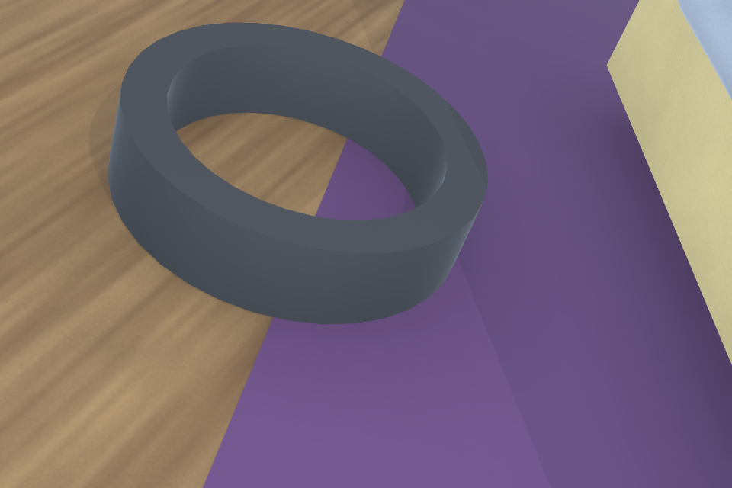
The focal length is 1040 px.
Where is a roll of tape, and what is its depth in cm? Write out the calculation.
Location: (270, 239)
Opposite edges: (117, 109), (465, 239)
Span in the image = √((465 − 117)² + (239 − 109)²) = 371 px
True span ≈ 9.3 cm
Distance = focal length × true span ÷ span in the image = 1040 × 9.3 ÷ 371 = 26.1 cm
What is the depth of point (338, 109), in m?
0.315
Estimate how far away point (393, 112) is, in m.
0.306
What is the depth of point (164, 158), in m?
0.247
